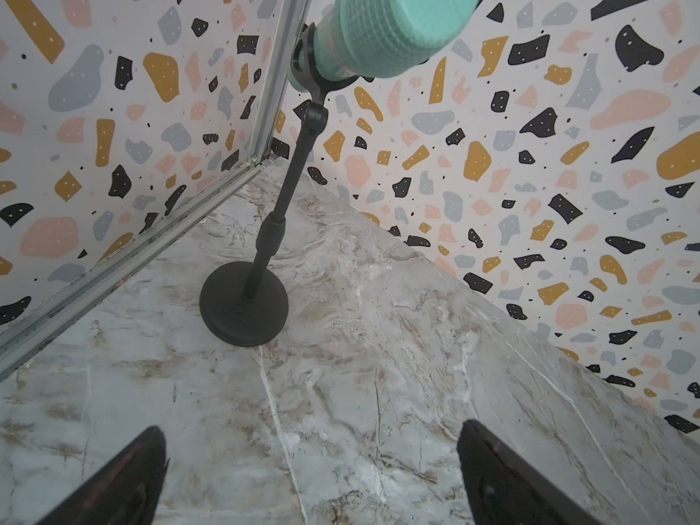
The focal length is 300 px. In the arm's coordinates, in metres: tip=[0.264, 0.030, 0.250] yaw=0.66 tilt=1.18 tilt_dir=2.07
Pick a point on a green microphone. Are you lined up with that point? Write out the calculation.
Green microphone: pixel (379, 33)
Going straight down, the gripper lands at: (210, 504)
Gap right in the picture ≈ -0.002 m
Gap up in the picture ≈ 0.114 m
Picture right, in the arm's axes = (cos(yaw), sin(yaw)) = (cos(0.66), sin(0.66)) = (0.790, 0.613)
Picture up, in the arm's axes = (-sin(yaw), cos(yaw)) = (-0.613, 0.790)
Move = gap right * picture right + gap up * picture up = -0.002 * (0.790, 0.613) + 0.114 * (-0.613, 0.790) = (-0.071, 0.089) m
Goal = tip + move = (0.264, 0.030) + (-0.071, 0.089) = (0.193, 0.119) m
Distance to move = sqrt((-0.071)^2 + 0.089^2) = 0.114 m
Lined up (within 0.02 m)? 0.114 >= 0.02, so no
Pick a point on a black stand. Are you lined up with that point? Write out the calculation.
Black stand: pixel (243, 304)
Going straight down, the gripper lands at: (210, 504)
Gap right in the picture ≈ 0.000 m
Gap up in the picture ≈ 0.190 m
Picture right, in the arm's axes = (cos(yaw), sin(yaw)) = (cos(0.66), sin(0.66)) = (0.790, 0.613)
Picture up, in the arm's axes = (-sin(yaw), cos(yaw)) = (-0.613, 0.790)
Move = gap right * picture right + gap up * picture up = 0.000 * (0.790, 0.613) + 0.190 * (-0.613, 0.790) = (-0.116, 0.150) m
Goal = tip + move = (0.264, 0.030) + (-0.116, 0.150) = (0.148, 0.180) m
Distance to move = sqrt((-0.116)^2 + 0.150^2) = 0.190 m
Lined up (within 0.02 m)? 0.190 >= 0.02, so no
